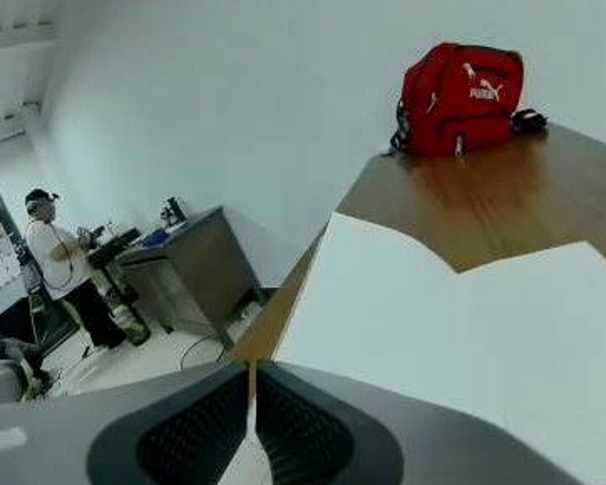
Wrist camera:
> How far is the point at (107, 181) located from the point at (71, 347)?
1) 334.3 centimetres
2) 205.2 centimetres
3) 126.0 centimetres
2) 205.2 centimetres
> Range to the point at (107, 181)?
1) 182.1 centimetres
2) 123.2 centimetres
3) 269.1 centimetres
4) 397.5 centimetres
1) 182.1 centimetres
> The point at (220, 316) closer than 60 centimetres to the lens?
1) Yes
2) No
2) No
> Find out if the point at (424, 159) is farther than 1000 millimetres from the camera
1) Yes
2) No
2) No
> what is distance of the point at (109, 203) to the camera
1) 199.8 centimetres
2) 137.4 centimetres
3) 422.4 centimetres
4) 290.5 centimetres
1) 199.8 centimetres
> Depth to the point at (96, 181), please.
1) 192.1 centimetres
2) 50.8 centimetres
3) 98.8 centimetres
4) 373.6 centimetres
1) 192.1 centimetres
